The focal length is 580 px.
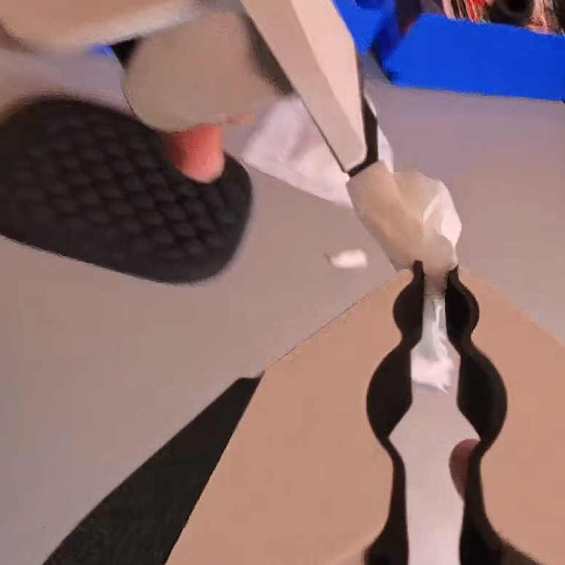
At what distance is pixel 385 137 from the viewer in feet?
1.842

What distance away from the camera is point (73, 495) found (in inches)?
16.39

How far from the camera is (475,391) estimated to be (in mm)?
98

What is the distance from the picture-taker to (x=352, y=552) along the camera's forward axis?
66 millimetres

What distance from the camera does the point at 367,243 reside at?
0.525 meters
